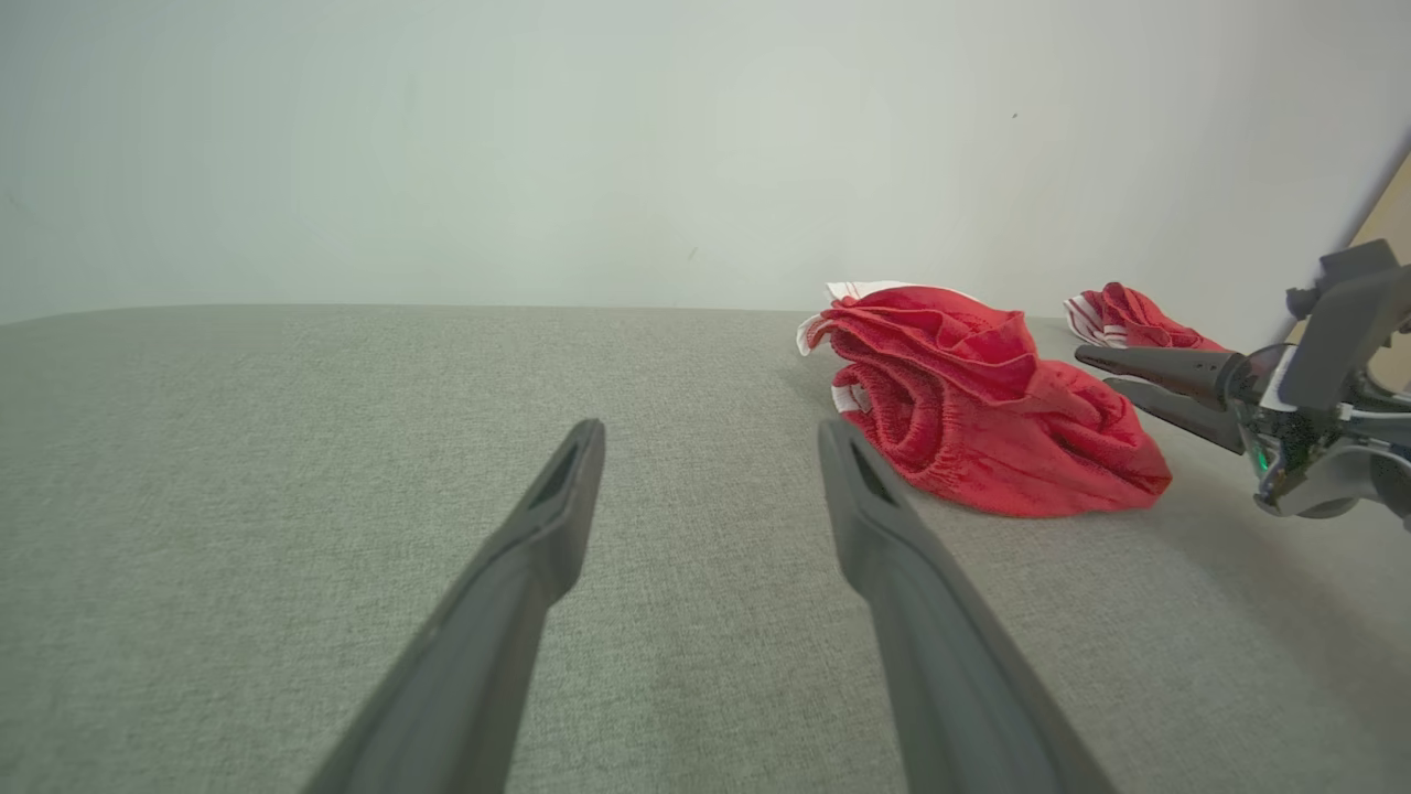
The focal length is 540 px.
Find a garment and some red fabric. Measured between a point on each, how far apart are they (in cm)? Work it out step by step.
Garment: pixel (1115, 315), depth: about 48.6 cm
Red fabric: pixel (997, 426), depth: about 23.6 cm
Gap across the image: about 26.2 cm
Depth gap = 48.6 - 23.6 = 25.0 cm
Total distance = sqrt(gap across the image^2 + depth gap^2) = sqrt(26.2^2 + 25.0^2) = 36.2 cm
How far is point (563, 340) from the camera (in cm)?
34.5
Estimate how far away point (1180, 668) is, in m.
0.198
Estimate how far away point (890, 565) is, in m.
0.073
